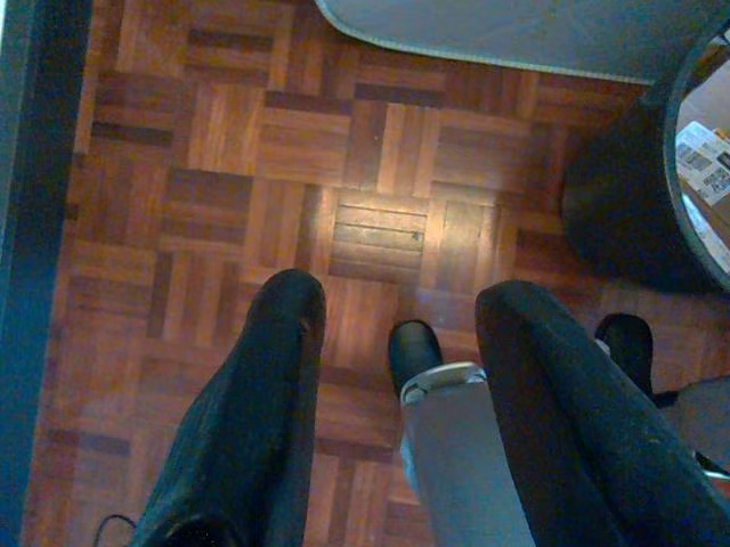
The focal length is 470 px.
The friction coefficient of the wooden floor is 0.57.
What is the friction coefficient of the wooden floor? 0.57
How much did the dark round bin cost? Can't tell from the photo
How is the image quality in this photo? The image is grainy and a bit soft, with a bright patch of light near the middle of the floor.
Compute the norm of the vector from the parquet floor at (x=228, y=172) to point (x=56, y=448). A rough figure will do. 19 inches
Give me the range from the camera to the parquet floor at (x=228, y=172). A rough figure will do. 26 inches
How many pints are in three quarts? Six pints
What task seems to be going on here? No clear task; the gripper is open above the floor
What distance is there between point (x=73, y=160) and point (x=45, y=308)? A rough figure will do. 9 inches
